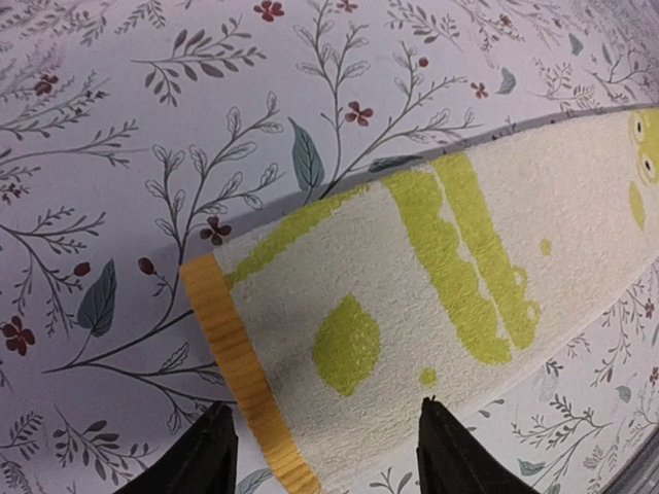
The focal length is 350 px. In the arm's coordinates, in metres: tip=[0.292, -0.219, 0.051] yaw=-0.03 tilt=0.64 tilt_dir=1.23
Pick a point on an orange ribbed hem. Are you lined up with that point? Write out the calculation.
Orange ribbed hem: at (207, 288)
Going straight down, the gripper lands at: (305, 387)
Gap right in the image ≈ -0.038 m
Gap up in the image ≈ 0.039 m
Image right, in the arm's axes = (cos(yaw), sin(yaw)) = (cos(-0.03), sin(-0.03)) = (1.000, -0.030)
Image up, in the arm's axes = (-sin(yaw), cos(yaw)) = (0.030, 1.000)
Move = gap right × image right + gap up × image up = -0.038 × (1.000, -0.030) + 0.039 × (0.030, 1.000) = (-0.037, 0.040) m
Target = tip + move = (0.292, -0.219) + (-0.037, 0.040) = (0.255, -0.179) m
Distance to move = √((-0.037)² + 0.040²) = 0.054 m
Lined up (within 0.02 m)? 0.054 ≥ 0.02, so no
